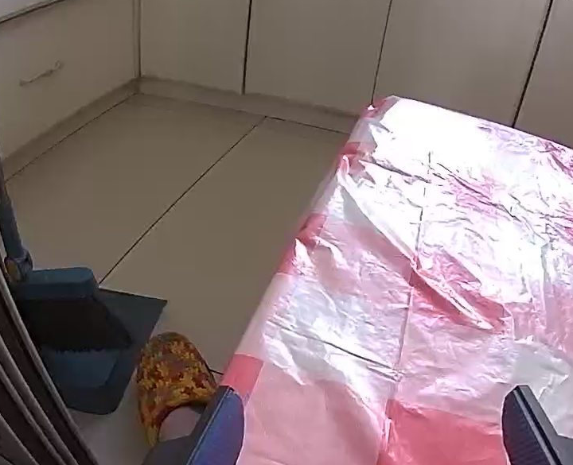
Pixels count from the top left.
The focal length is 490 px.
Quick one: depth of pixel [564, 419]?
7.5in.
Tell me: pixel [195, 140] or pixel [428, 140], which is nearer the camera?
Pixel [428, 140].
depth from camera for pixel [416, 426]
7.3in.
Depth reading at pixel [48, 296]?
20.8in.
